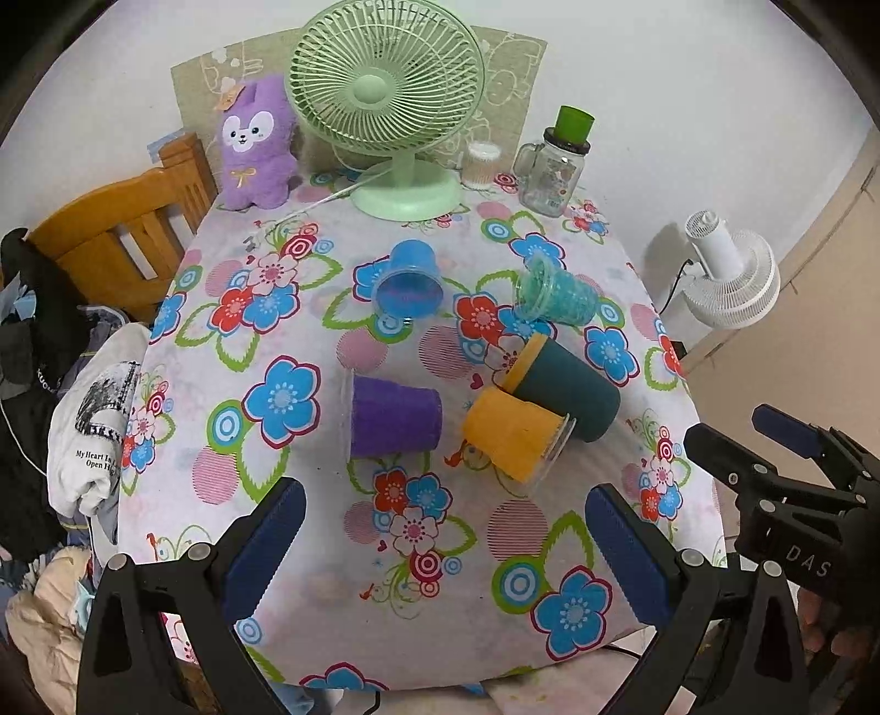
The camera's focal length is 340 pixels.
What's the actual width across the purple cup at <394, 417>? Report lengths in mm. It measures about 71 mm.
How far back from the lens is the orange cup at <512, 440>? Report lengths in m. 0.260 m, roughly.
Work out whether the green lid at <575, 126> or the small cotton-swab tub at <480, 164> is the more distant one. The more distant is the small cotton-swab tub.
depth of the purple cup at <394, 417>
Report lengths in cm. The depth is 25.1 cm.
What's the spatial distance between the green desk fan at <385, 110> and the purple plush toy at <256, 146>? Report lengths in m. 0.239 m or so.
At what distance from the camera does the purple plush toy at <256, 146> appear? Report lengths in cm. Roughly 34.4 cm from the viewpoint.
